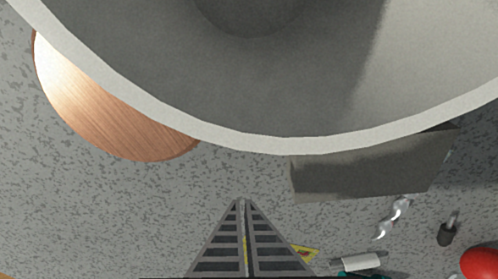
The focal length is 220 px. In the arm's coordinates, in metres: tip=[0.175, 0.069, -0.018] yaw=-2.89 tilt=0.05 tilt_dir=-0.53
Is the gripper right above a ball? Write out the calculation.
Ball: pixel (481, 268)
Where the gripper would land: (239, 159)
Error right in the image ≈ 0.232 m
Error up in the image ≈ -0.102 m
Image right, in the arm's axes = (cos(yaw), sin(yaw)) = (cos(-2.89), sin(-2.89)) = (-0.969, -0.249)
Image up, in the arm's axes = (-sin(yaw), cos(yaw)) = (0.249, -0.969)
Move = error right * image right + error up * image up = 0.232 * (-0.969, -0.249) + (-0.102) * (0.249, -0.969) = (-0.250, 0.041) m
Goal = tip + move = (0.175, 0.069) + (-0.250, 0.041) = (-0.075, 0.110) m
Length of the move = sqrt((-0.250)^2 + 0.041^2) = 0.253 m
Lined up (within 0.02 m)? 0.253 >= 0.02, so no
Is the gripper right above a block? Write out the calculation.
Block: pixel (372, 167)
Where the gripper would land: (239, 159)
Error right in the image ≈ 0.078 m
Error up in the image ≈ 0.017 m, ignoring height (the point only appears below the landing spot because of the viewpoint)
Image right, in the arm's axes = (cos(yaw), sin(yaw)) = (cos(-2.89), sin(-2.89)) = (-0.969, -0.249)
Image up, in the arm's axes = (-sin(yaw), cos(yaw)) = (0.249, -0.969)
Move = error right * image right + error up * image up = 0.078 * (-0.969, -0.249) + 0.017 * (0.249, -0.969) = (-0.071, -0.036) m
Goal = tip + move = (0.175, 0.069) + (-0.071, -0.036) = (0.104, 0.033) m
Length of the move = sqrt((-0.071)^2 + (-0.036)^2) = 0.080 m
Lined up (within 0.02 m)? 0.080 >= 0.02, so no
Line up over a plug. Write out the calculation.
Plug: pixel (355, 262)
Where the gripper would land: (239, 159)
Error right in the image ≈ 0.129 m
Error up in the image ≈ -0.125 m
Image right, in the arm's axes = (cos(yaw), sin(yaw)) = (cos(-2.89), sin(-2.89)) = (-0.969, -0.249)
Image up, in the arm's axes = (-sin(yaw), cos(yaw)) = (0.249, -0.969)
Move = error right * image right + error up * image up = 0.129 * (-0.969, -0.249) + (-0.125) * (0.249, -0.969) = (-0.156, 0.089) m
Goal = tip + move = (0.175, 0.069) + (-0.156, 0.089) = (0.019, 0.158) m
Length of the move = sqrt((-0.156)^2 + 0.089^2) = 0.180 m
Lined up before moving (within 0.02 m)? 0.180 >= 0.02, so no
